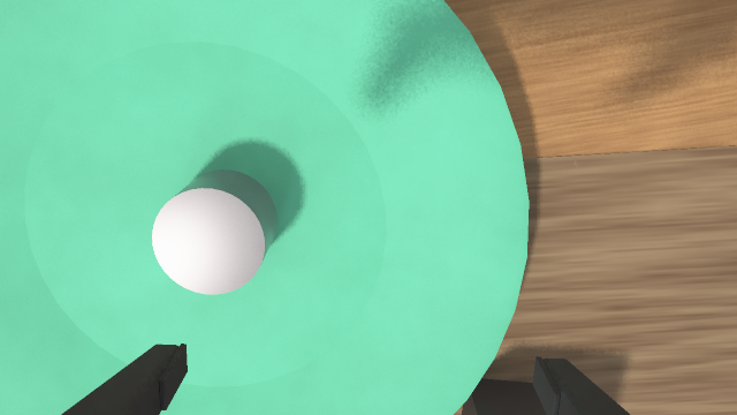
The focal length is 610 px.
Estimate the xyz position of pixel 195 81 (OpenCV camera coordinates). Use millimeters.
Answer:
(-69, -51, 245)

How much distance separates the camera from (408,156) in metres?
0.248

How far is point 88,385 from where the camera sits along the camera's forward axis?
27.9cm

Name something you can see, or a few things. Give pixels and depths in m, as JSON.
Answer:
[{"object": "plate", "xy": [339, 166], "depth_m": 0.254}, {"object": "cylinder", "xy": [215, 232], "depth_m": 0.230}]

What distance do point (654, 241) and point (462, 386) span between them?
10.5 cm

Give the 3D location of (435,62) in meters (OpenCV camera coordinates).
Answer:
(0.025, -0.054, 0.230)

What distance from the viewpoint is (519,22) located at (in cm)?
24.2

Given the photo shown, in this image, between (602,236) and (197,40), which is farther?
(602,236)

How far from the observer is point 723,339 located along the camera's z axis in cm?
27.9

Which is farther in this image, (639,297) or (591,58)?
(639,297)

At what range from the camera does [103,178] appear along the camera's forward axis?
25.6 centimetres

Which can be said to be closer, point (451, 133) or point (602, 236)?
point (451, 133)

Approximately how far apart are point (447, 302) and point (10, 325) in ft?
0.630

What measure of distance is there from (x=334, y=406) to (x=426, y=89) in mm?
148

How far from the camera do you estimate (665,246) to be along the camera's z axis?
0.267m

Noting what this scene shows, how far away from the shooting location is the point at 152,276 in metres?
0.269

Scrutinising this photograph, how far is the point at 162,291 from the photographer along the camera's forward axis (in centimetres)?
27.0

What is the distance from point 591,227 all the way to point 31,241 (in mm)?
243
